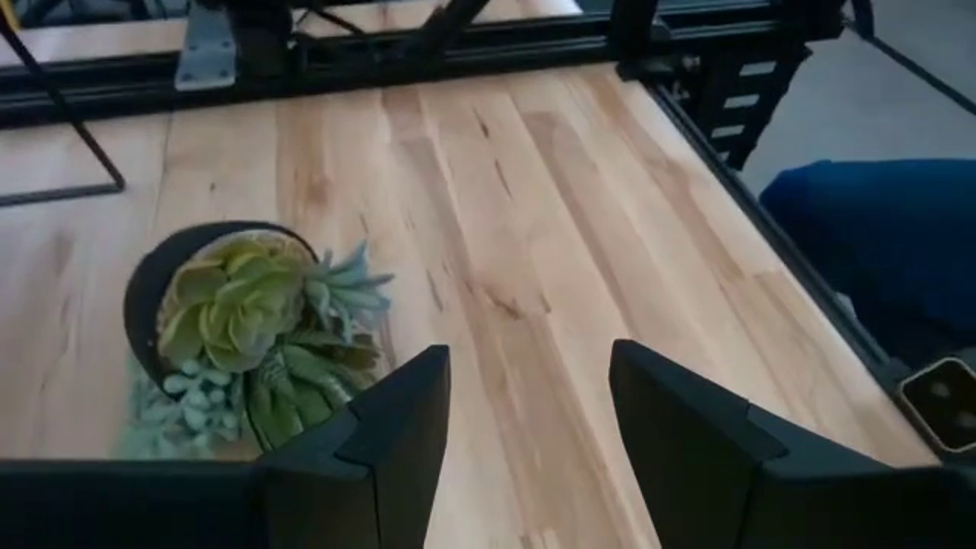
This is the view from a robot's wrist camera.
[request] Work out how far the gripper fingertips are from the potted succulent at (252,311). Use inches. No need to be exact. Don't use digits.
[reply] Seven inches
